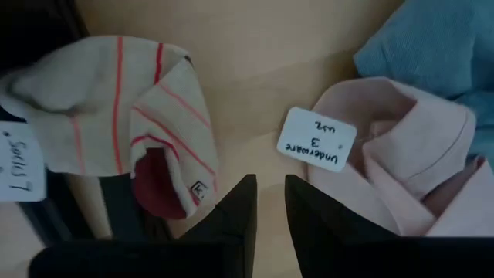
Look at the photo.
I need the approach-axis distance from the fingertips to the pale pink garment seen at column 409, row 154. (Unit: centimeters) The pale pink garment seen at column 409, row 154: 4.4 centimeters.
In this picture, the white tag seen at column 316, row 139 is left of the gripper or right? Going by the photo, right.
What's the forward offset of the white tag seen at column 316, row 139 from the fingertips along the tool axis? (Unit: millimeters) 71 millimeters.
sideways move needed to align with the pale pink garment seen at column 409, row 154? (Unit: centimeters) Around 8.8 centimeters to the right.
